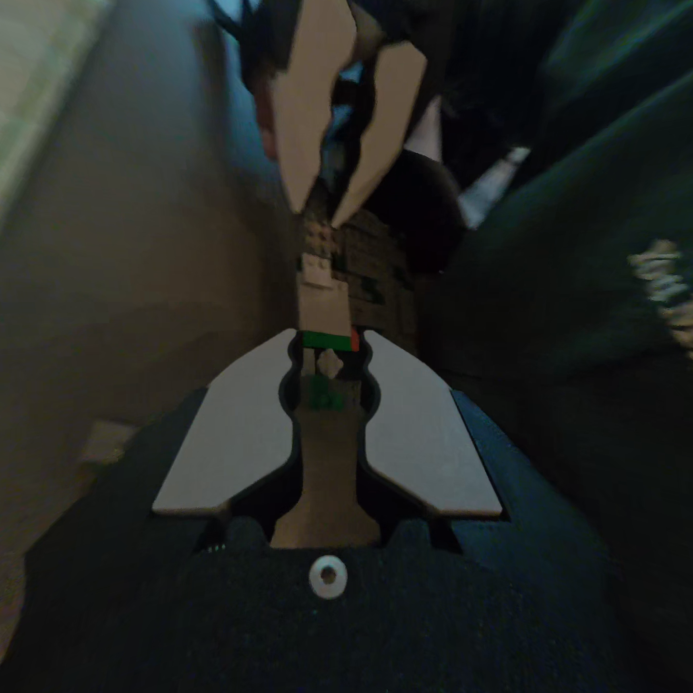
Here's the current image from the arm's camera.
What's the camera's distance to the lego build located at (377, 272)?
About 21.2 centimeters
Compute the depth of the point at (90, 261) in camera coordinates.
About 14.7 centimeters
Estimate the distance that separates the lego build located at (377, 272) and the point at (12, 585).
About 21.8 centimeters
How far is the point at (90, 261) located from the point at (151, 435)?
About 12.0 centimeters
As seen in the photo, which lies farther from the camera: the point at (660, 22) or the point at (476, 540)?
The point at (660, 22)
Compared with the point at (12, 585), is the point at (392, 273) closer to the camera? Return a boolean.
False
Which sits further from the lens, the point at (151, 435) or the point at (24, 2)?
The point at (24, 2)
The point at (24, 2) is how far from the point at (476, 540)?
About 29.4 centimeters
